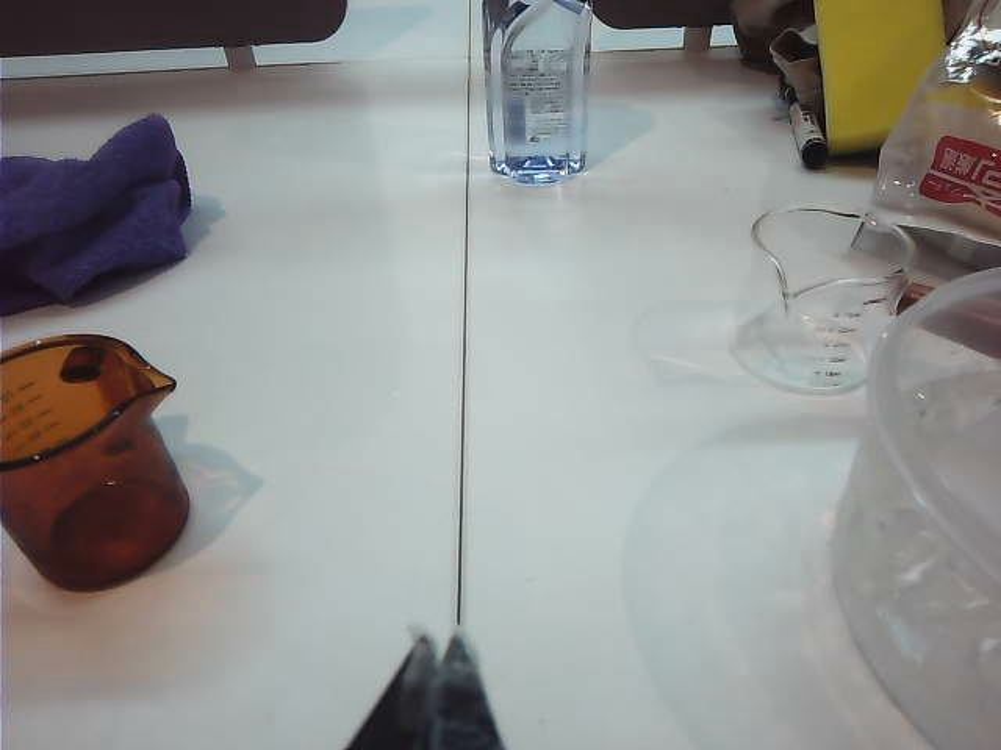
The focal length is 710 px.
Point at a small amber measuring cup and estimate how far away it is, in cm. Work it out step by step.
Pixel: (91, 488)
Endpoints: (94, 336), (94, 588)
Size in the image = 588 - 336 = 252 px
Real size ≈ 8.0 cm
Depth = focal length × real size / size in the image = 710 × 8.0 / 252 = 22.5 cm
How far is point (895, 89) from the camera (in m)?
0.419
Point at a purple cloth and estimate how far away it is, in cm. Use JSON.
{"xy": [82, 222], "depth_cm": 34.7}
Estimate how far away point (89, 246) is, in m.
0.350
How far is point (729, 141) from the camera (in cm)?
48.1
